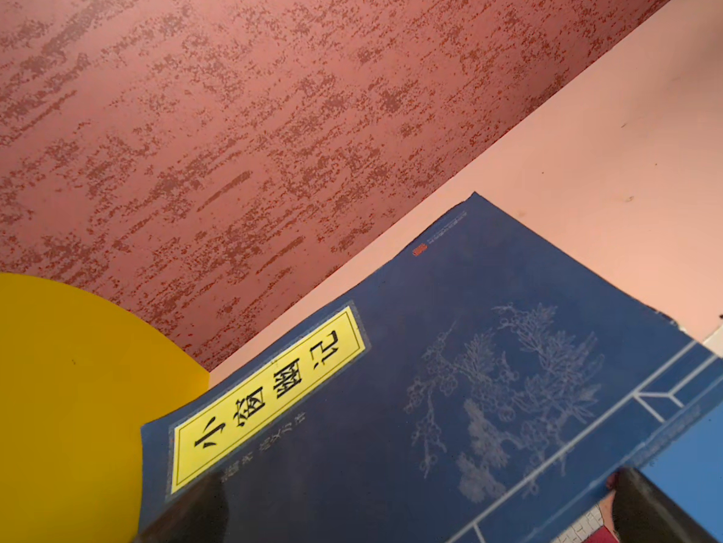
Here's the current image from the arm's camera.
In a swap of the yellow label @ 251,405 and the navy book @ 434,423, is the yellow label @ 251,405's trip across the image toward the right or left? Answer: right
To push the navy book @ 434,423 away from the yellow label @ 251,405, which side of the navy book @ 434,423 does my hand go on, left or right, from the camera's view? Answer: left
